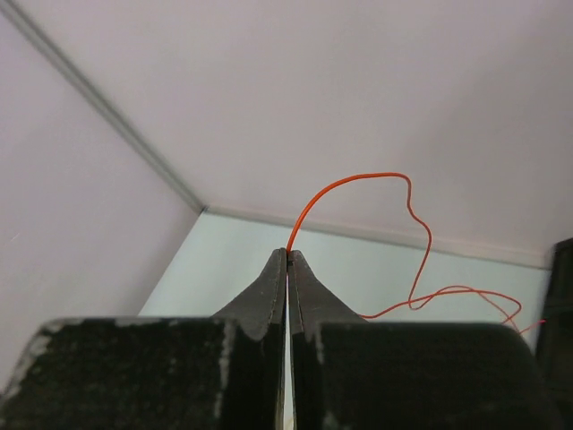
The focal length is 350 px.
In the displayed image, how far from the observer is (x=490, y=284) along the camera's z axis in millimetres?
615

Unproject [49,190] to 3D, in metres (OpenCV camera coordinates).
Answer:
(-0.506, -0.057, 0.727)

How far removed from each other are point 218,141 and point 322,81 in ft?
1.028

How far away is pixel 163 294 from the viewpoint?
90.3cm

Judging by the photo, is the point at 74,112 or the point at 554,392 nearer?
the point at 554,392

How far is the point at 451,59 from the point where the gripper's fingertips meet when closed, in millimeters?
368

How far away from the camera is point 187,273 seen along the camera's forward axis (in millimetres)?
916

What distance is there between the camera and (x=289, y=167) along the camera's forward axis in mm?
711

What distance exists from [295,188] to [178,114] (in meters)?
0.287

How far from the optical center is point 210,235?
97.1 centimetres

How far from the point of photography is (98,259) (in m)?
0.835

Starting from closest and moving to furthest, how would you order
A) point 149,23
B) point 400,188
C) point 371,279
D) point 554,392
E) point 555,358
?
point 554,392 < point 555,358 < point 149,23 < point 400,188 < point 371,279

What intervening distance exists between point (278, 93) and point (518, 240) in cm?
48.5

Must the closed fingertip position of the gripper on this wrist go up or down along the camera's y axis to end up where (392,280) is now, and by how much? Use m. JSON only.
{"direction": "down", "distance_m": 0.108}

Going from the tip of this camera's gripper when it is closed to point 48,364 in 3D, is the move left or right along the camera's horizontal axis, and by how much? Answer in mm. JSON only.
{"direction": "left", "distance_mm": 21}

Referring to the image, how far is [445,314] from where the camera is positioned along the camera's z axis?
2.011 ft

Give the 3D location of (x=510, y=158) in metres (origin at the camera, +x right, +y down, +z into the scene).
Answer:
(0.301, -0.081, 0.474)

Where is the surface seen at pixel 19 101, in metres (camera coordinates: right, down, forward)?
(-0.520, -0.222, 0.664)

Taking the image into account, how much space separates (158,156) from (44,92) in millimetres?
274

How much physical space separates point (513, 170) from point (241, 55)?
0.425 metres

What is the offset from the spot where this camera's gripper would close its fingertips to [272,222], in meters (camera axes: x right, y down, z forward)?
(-0.045, -0.003, 0.765)

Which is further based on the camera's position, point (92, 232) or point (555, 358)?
point (92, 232)

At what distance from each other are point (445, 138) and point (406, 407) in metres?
0.524

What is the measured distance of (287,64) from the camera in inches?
19.54

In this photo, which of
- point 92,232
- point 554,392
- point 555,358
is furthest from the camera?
point 92,232

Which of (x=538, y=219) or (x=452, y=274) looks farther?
(x=452, y=274)

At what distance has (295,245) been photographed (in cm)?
83.6
